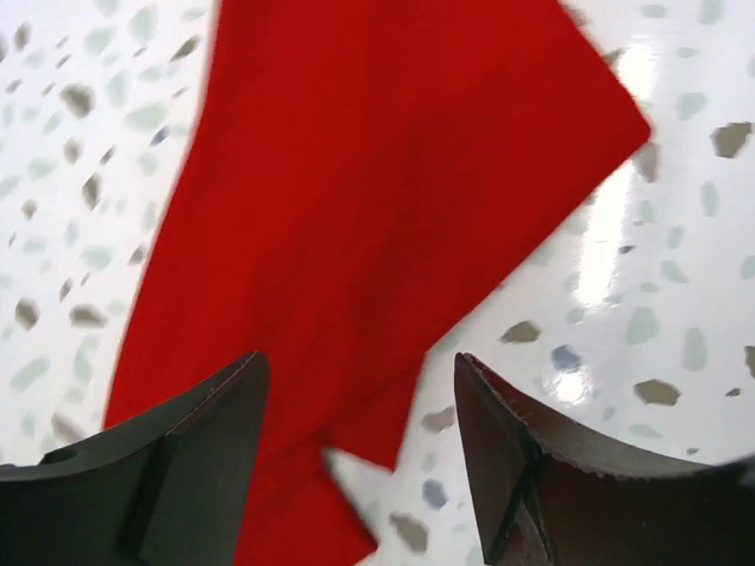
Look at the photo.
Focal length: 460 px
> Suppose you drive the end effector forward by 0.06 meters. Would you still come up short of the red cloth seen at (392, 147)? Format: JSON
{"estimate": true}
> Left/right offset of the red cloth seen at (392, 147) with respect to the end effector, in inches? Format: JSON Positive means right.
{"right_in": 0.5}
